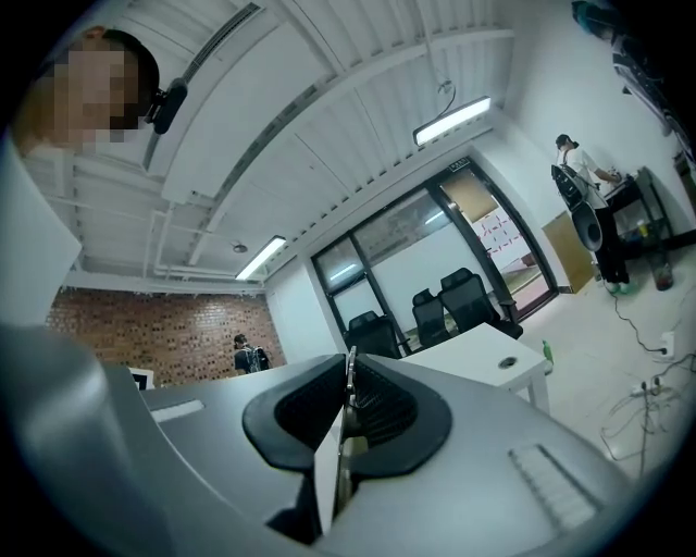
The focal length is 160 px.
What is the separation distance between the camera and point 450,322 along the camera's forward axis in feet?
6.92

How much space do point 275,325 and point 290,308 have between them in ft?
2.02

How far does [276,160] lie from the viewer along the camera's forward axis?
4.837 ft

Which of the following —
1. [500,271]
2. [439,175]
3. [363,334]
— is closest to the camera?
[363,334]

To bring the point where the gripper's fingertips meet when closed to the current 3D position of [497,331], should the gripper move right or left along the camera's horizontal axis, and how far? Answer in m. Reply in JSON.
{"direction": "right", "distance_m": 0.693}

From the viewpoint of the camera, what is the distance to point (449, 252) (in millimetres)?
2209

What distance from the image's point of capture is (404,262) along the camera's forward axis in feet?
8.22

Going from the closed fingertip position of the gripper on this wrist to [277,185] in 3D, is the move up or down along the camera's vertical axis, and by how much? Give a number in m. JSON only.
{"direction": "up", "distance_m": 1.152}

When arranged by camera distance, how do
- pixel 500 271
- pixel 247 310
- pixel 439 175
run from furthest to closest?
pixel 247 310
pixel 439 175
pixel 500 271

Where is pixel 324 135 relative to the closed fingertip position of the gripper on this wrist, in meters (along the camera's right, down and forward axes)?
(-0.264, -1.542, 1.325)

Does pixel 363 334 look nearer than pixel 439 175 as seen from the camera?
Yes

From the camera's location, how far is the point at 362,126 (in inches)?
57.82

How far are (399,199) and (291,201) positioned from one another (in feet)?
5.74

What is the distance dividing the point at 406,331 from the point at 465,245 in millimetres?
1589

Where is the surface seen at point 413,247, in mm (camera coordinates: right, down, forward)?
(1005, -423, 2458)

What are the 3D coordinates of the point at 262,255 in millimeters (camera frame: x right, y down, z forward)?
(-1253, -276, 2176)

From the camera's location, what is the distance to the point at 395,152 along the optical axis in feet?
6.49

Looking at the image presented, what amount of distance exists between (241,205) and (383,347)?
231.7 cm

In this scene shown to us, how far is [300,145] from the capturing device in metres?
1.44

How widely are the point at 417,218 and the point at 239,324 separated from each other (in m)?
3.60

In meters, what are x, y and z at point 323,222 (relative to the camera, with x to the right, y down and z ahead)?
(-0.459, -0.904, 2.750)

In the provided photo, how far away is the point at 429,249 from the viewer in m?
2.35

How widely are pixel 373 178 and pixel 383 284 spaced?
1.70 meters

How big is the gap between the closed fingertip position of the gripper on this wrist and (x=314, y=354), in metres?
2.97

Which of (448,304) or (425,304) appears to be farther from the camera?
(425,304)

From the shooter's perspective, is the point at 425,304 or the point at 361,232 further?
the point at 361,232

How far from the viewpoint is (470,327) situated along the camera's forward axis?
1.38 metres
